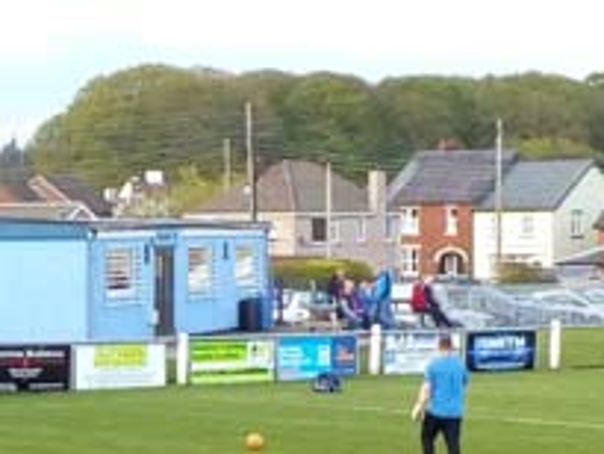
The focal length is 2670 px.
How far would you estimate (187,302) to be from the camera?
49798 mm

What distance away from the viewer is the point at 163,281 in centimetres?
4880

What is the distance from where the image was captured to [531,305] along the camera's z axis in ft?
217

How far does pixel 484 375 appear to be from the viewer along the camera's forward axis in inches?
1670

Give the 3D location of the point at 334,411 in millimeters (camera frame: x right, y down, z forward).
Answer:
(393, 2285, 33259)

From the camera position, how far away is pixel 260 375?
4033 centimetres

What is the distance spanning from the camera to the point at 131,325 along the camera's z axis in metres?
47.2

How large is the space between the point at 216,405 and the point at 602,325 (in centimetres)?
2801

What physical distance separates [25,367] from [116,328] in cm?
978

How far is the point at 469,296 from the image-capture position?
6697 cm

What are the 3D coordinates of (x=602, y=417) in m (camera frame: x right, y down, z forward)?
(3.58, 2.28, 32.35)

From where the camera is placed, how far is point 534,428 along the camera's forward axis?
30.2 metres

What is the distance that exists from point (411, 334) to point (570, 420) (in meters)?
11.8

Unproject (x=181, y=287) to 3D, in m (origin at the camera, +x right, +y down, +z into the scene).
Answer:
(-2.24, 1.12, 49.45)

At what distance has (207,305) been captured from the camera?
2005 inches

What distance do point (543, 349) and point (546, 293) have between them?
759 inches

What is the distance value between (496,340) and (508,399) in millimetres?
8143
